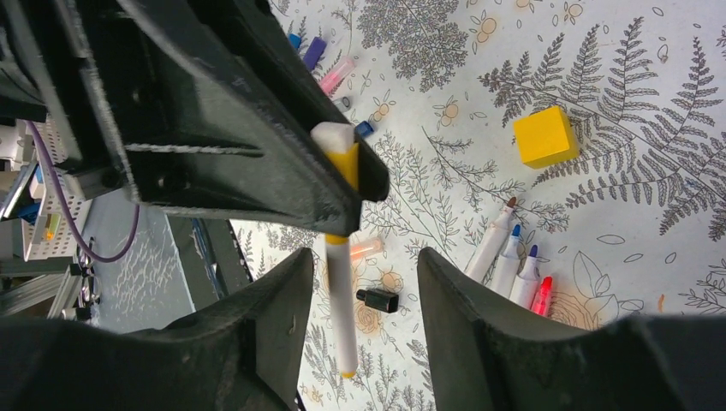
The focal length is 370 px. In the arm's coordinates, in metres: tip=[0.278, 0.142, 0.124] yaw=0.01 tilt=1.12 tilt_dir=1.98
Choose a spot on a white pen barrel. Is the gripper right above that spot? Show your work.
White pen barrel: at (339, 252)
Spot straight below the gripper: (364, 255)
Gap right in the picture ≈ 0.008 m, after correcting for the viewing angle (in raw pixels, the point is left of the landing spot)
Gap up in the picture ≈ 0.001 m
Picture right, in the arm's axes = (cos(yaw), sin(yaw)) = (cos(0.01), sin(0.01)) = (1.000, 0.010)
Picture up, in the arm's axes = (-sin(yaw), cos(yaw)) = (-0.010, 1.000)
Move = gap right × picture right + gap up × picture up = 0.008 × (1.000, 0.010) + 0.001 × (-0.010, 1.000) = (0.008, 0.001) m
New position = tip + move = (0.278, 0.142) + (0.008, 0.001) = (0.286, 0.143) m
Distance to move = √(0.008² + 0.001²) = 0.008 m
Lined up (within 0.02 m)? 0.008 < 0.02, so yes
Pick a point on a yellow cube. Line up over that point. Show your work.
Yellow cube: at (543, 130)
Spot straight below the gripper: (364, 255)
Gap right in the picture ≈ 0.048 m
Gap up in the picture ≈ 0.065 m
Picture right, in the arm's axes = (cos(yaw), sin(yaw)) = (cos(0.01), sin(0.01)) = (1.000, 0.010)
Picture up, in the arm's axes = (-sin(yaw), cos(yaw)) = (-0.010, 1.000)
Move = gap right × picture right + gap up × picture up = 0.048 × (1.000, 0.010) + 0.065 × (-0.010, 1.000) = (0.047, 0.065) m
New position = tip + move = (0.278, 0.142) + (0.047, 0.065) = (0.325, 0.207) m
Distance to move = √(0.047² + 0.065²) = 0.080 m
Already lined up (within 0.02 m)? 0.080 ≥ 0.02, so no
